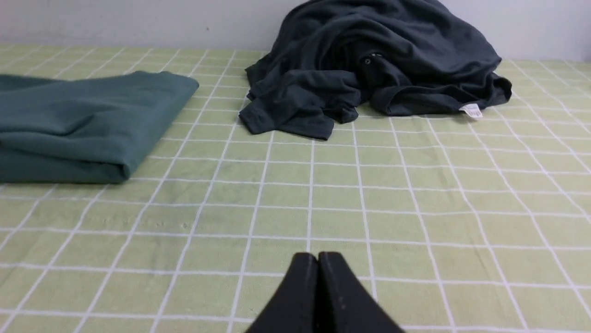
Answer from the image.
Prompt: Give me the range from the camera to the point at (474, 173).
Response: 43.3 cm.

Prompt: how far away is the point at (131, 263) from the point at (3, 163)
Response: 18.2 cm.

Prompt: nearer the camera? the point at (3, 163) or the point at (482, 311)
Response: The point at (482, 311).

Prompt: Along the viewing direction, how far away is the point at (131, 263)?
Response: 30.9 cm.

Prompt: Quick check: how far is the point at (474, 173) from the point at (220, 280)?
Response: 28.1 cm.

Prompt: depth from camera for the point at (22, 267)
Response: 29.9 cm.

